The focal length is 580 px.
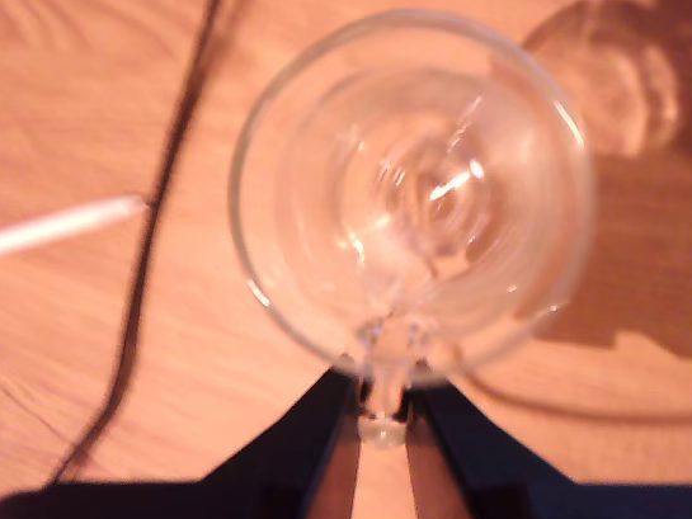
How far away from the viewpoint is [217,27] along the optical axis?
0.224 m

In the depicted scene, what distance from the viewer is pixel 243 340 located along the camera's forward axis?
0.792 feet

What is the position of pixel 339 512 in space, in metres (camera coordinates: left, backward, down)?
(0.001, -0.103, 0.044)

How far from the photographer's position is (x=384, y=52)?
0.212 m

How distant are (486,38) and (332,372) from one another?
0.137 metres

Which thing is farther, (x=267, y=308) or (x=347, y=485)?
(x=267, y=308)

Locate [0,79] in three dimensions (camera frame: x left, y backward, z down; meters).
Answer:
(0.151, -0.259, -0.079)

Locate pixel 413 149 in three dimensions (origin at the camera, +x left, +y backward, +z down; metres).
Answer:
(-0.025, -0.213, -0.041)

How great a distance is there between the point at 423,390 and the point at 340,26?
151 mm

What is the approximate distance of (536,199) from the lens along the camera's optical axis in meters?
0.201

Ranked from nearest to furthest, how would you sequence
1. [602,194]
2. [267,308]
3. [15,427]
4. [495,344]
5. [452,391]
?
[452,391] → [602,194] → [495,344] → [267,308] → [15,427]

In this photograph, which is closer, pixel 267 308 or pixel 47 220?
pixel 267 308

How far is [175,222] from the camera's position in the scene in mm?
243

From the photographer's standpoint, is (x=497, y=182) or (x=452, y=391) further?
(x=497, y=182)

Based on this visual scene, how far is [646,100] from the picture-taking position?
182mm

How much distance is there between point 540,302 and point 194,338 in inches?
5.56

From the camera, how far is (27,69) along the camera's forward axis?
0.254 meters

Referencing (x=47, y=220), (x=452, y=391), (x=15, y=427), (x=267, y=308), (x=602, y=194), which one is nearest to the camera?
(x=452, y=391)

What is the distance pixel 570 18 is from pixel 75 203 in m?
0.211

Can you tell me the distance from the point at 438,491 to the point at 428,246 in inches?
5.18

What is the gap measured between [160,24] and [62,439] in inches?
7.55

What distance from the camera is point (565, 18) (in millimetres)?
186

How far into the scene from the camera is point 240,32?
0.222m
